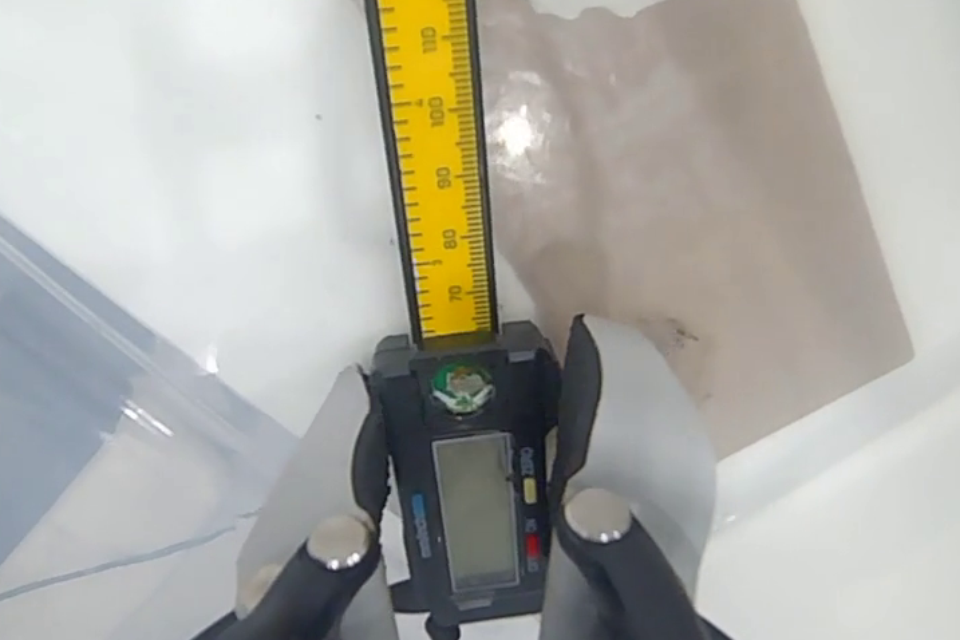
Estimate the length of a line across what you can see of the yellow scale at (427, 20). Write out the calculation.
Real size ≈ 1.5 cm
Opposite edges: (373, 25), (473, 17)
Size in the image = √((473 - 373)² + (25 - 17)²) = 100 px
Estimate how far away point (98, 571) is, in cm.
15.2
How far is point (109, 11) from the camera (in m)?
0.10
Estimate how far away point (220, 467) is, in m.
0.14
